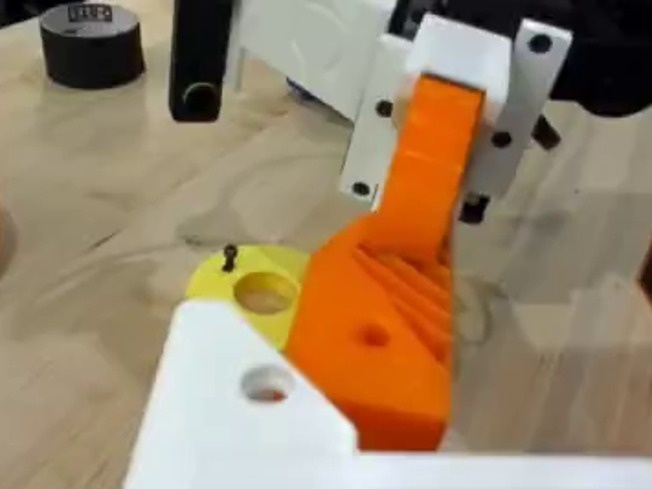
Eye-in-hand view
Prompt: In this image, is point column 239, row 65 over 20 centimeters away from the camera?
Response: Yes

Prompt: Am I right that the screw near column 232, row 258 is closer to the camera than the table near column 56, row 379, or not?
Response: No

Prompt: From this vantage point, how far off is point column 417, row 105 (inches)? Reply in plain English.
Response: The camera sees point column 417, row 105 at a depth of 7.6 inches.

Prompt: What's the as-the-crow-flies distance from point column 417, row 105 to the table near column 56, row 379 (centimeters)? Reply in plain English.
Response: The distance separating point column 417, row 105 and the table near column 56, row 379 is roughly 25.0 centimeters.

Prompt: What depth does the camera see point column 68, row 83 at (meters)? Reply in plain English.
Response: Point column 68, row 83 appears at a camera distance of 0.594 meters.

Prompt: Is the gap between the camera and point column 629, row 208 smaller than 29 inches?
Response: Yes

